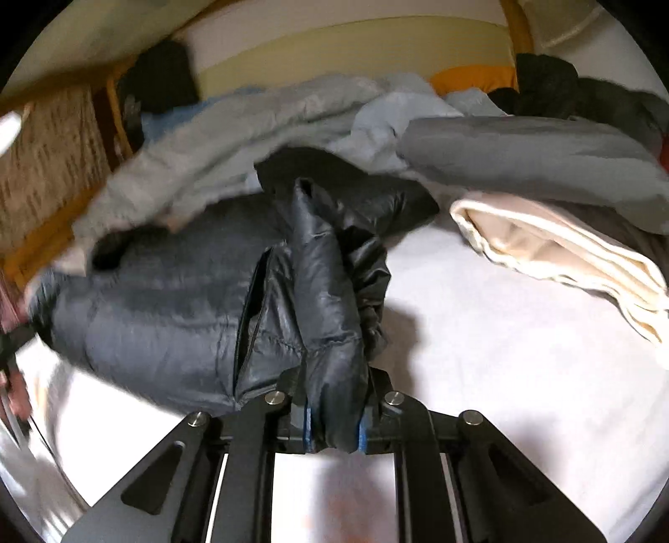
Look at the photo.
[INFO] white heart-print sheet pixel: can't see any white heart-print sheet
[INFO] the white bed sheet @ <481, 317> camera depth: 179 millimeters
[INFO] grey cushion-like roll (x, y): <534, 158>
